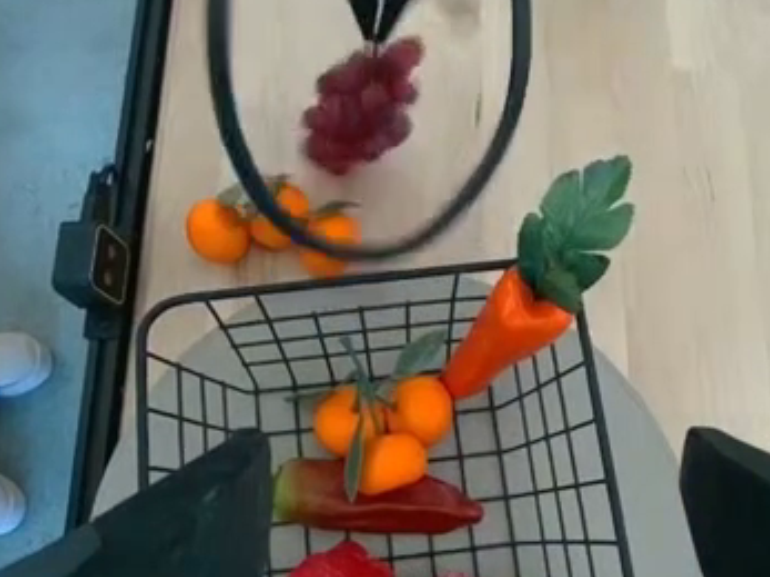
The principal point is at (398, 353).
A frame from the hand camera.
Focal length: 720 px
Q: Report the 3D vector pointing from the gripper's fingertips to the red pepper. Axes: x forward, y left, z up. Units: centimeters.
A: (31.3, 2.0, -6.9)
